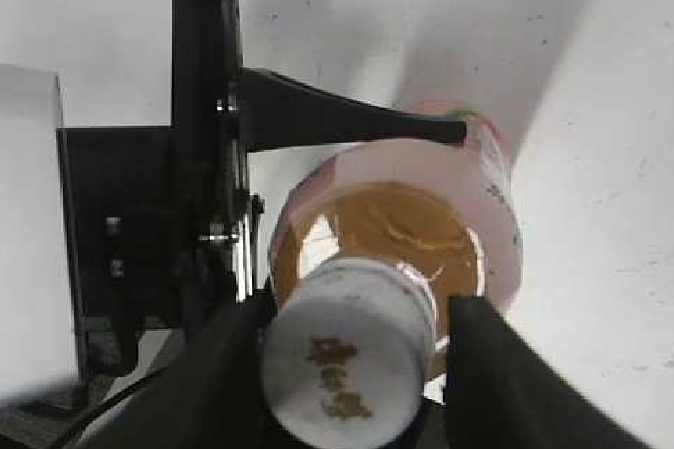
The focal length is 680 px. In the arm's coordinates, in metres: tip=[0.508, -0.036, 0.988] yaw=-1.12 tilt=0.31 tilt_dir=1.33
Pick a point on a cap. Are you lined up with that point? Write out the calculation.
Cap: at (345, 364)
Going straight down, the gripper lands at: (354, 349)
Offset right in the picture ≈ 0.000 m
Offset up in the picture ≈ 0.001 m
Picture right, in the arm's axes = (cos(yaw), sin(yaw)) = (cos(-1.12), sin(-1.12)) = (0.436, -0.900)
Picture up, in the arm's axes = (-sin(yaw), cos(yaw)) = (0.900, 0.436)
Move = offset right × picture right + offset up × picture up = 0.000 × (0.436, -0.900) + 0.001 × (0.900, 0.436) = (0.001, 0.000) m
Target = tip + move = (0.508, -0.036) + (0.001, 0.000) = (0.509, -0.036) m
Length of the move = √(0.001² + 0.000²) = 0.001 m
Lined up (within 0.02 m)? 0.001 < 0.02, so yes
